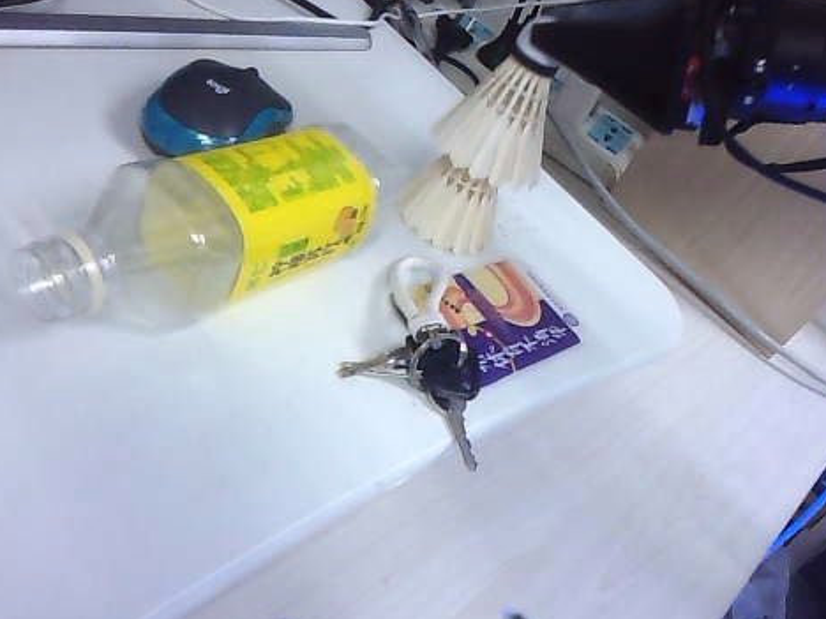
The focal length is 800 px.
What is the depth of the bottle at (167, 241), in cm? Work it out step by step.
Physical span ≈ 15.3 cm
Opposite edges: (15, 271), (374, 202)
Span in pixels = √((374 - 15)² + (271 - 202)²) = 366 px
Depth = focal length · physical span / span in pixels = 800 · 15.3 / 366 = 33.4 cm
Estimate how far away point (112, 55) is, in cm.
44.5
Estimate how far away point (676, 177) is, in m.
0.679
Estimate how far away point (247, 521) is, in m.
0.293
